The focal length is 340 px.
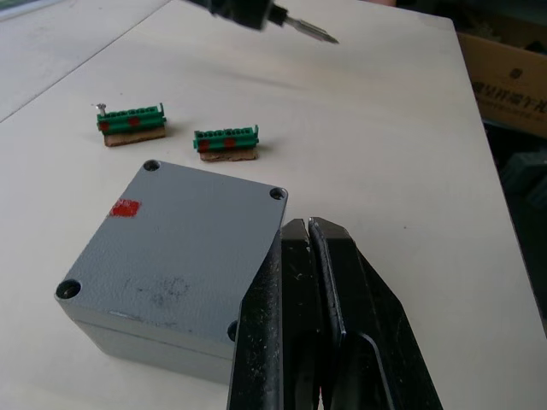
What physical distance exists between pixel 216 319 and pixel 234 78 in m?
0.260

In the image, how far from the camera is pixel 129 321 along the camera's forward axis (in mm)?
113

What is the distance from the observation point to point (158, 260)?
0.416 ft

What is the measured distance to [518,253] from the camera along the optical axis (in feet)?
0.727

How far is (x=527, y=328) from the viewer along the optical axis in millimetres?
185

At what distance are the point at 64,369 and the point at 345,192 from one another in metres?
0.187

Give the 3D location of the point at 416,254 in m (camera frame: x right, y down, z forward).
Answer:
(0.088, 0.030, 0.209)

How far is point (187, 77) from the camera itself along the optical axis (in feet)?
1.017

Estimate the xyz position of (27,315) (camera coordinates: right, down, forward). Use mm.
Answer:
(-116, 51, 154)

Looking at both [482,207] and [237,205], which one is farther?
[482,207]

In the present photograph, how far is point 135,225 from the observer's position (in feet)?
0.449

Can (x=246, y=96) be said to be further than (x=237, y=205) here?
Yes

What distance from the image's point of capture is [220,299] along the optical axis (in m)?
0.118

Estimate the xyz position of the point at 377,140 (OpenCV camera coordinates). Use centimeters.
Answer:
(8.6, -5.6, 28.3)

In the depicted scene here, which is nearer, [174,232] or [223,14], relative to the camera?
[174,232]

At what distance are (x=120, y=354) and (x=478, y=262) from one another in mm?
210

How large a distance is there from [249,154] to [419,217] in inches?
5.05

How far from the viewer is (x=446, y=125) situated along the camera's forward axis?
1.030 feet

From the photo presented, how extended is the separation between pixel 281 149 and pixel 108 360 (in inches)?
6.97

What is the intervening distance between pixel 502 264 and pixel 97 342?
0.772 feet

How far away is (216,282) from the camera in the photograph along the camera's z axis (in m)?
0.123

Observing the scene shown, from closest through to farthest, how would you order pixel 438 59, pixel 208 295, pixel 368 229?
pixel 208 295
pixel 368 229
pixel 438 59

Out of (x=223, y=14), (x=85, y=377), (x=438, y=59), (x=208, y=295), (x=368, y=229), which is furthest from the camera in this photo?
(x=438, y=59)
